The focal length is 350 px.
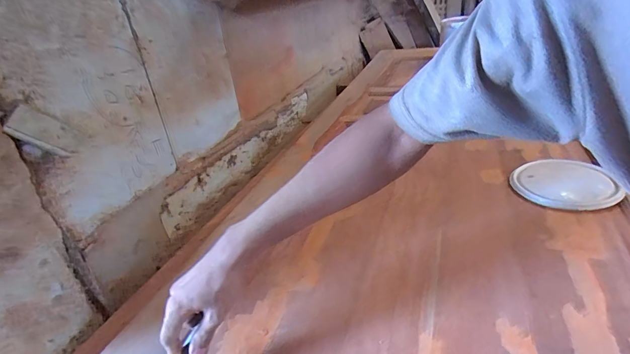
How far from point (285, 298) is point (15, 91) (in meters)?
0.542

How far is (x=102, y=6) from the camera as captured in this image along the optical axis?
684mm

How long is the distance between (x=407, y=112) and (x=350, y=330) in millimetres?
294

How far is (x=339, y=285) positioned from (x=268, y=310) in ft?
0.367

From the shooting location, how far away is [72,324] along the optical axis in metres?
0.579

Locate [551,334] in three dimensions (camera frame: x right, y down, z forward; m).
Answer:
(0.288, 0.192, 0.423)

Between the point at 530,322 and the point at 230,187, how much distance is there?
841 mm

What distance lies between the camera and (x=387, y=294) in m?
0.504

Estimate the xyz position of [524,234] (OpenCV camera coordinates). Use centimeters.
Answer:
(35.0, 9.6, 58.1)

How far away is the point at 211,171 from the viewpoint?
0.975 meters

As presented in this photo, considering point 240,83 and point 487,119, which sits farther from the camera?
point 240,83

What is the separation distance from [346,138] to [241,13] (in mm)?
681

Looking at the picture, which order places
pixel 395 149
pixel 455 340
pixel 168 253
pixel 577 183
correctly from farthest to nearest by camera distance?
pixel 168 253 > pixel 577 183 > pixel 455 340 > pixel 395 149

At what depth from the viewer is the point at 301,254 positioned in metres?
0.590

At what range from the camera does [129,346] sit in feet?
1.567

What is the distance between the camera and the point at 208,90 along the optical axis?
974mm

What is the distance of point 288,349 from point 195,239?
344mm

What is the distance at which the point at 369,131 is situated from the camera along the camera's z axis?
1.227 feet

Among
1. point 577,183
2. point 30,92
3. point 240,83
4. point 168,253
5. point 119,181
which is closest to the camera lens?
point 30,92

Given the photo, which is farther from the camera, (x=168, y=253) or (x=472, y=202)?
(x=168, y=253)

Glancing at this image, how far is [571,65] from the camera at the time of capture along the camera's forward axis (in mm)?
258

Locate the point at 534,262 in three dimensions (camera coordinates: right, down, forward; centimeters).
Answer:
(33.0, 12.9, 52.2)

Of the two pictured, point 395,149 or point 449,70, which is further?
point 395,149
